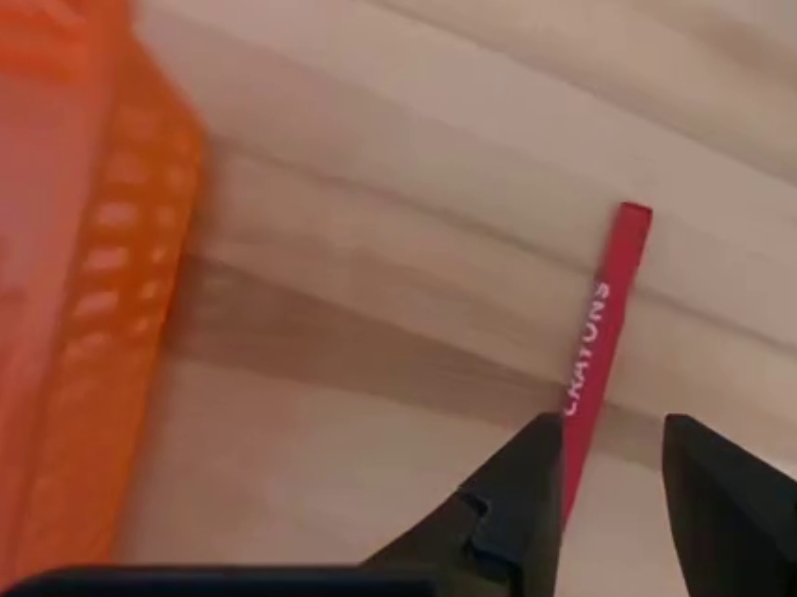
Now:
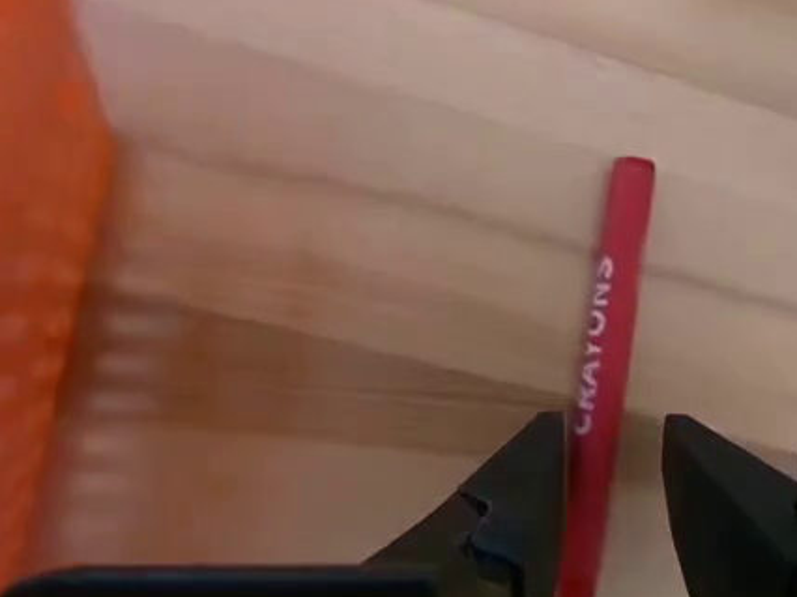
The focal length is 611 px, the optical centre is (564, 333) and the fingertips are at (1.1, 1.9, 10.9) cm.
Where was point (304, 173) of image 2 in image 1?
[364, 183]
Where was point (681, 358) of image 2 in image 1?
[658, 365]
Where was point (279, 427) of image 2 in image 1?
[332, 382]
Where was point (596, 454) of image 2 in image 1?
[578, 433]
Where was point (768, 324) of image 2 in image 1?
[730, 345]
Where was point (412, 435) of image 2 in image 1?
[435, 400]
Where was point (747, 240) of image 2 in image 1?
[722, 275]
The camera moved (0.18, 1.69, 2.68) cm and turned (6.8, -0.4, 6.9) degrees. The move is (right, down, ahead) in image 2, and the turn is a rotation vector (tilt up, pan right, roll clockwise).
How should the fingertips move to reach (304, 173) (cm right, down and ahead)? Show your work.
In image 1: (364, 183)
Lens distortion: small
Corrected for the turn = (364, 183) rotated by (-6.8, 0.4, -6.9) degrees = (361, 282)
Parallax in y = 282 - 173 = 109 px
Pixels from centre = 282 - 333 = -51 px
Depth = (focal length * move down - pixels from centre * move ahead) / parallax = (611 * 1.69 - (-51) * 2.68) / 109 = (1032.59 - (-136.68)) / 109 = 1169.27 / 109 = 10.7 cm
Right of the camera = (x - centre x) * depth / focal length = (304 - 564) * 10.7 / 611 = -4.6 cm
Down from the camera = (y - centre y) * depth / focal length = (173 - 333) * 10.7 / 611 = -2.8 cm
Offset = (right, down, depth) - fingertips = (-4.6, -2.8, 10.7) - (1.1, 1.9, 10.9) = (-5.7, -4.7, -0.2) cm
Between the fingers? no
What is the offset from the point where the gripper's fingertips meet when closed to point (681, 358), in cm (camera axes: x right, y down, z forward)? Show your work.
In image 1: (658, 365)
Lens distortion: small
Corrected for the turn = (658, 365) rotated by (-6.8, 0.4, -6.9) degrees = (671, 426)
Parallax in y = 426 - 358 = 68 px
Pixels from centre = 426 - 333 = 93 px
Depth = (focal length * move down - pixels from centre * move ahead) / parallax = (611 * 1.69 - 93 * 2.68) / 68 = (1032.59 - 249.24) / 68 = 783.35 / 68 = 11.5 cm
Right of the camera = (x - centre x) * depth / focal length = (681 - 564) * 11.5 / 611 = 2.2 cm
Down from the camera = (y - centre y) * depth / focal length = (358 - 333) * 11.5 / 611 = 0.5 cm
Offset = (right, down, depth) - fingertips = (2.2, 0.5, 11.5) - (1.1, 1.9, 10.9) = (1.1, -1.4, 0.6) cm
Between the fingers? maybe
